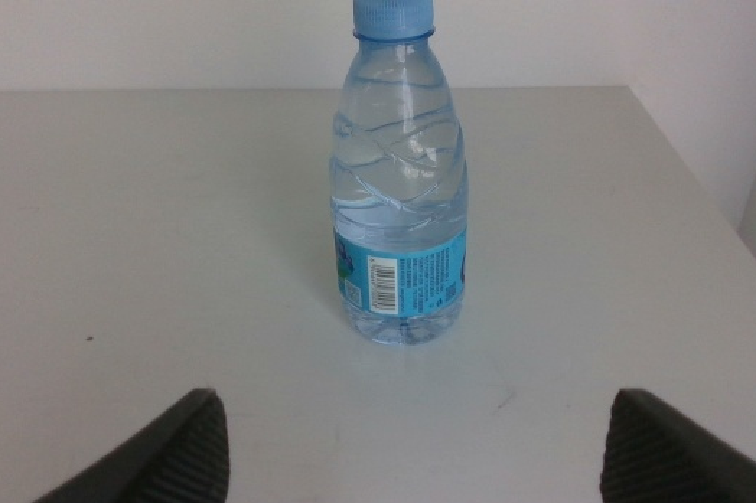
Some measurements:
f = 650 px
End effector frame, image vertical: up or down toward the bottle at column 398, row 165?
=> up
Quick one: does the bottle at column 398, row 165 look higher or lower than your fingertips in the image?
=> higher
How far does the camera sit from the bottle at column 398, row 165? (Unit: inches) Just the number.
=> 10.6
